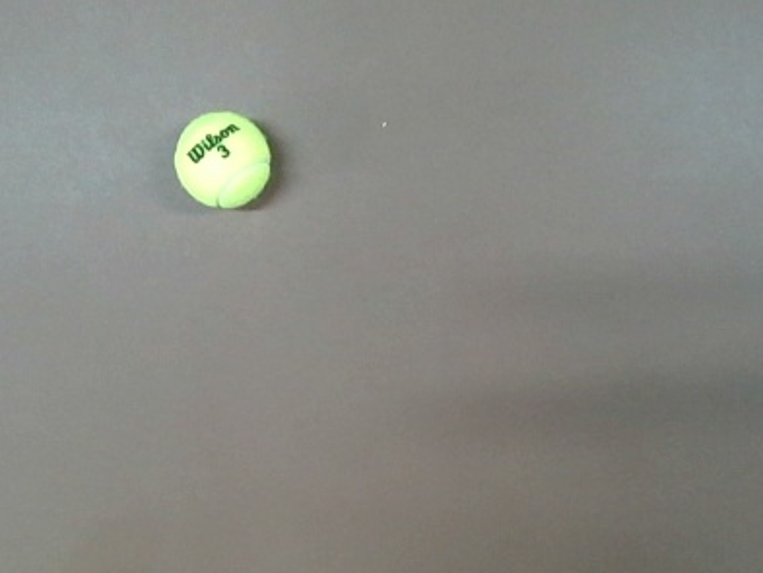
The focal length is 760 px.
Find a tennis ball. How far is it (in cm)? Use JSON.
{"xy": [220, 152], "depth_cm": 52.2}
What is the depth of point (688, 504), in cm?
63.4
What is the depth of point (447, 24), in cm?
56.1
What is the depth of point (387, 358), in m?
0.61
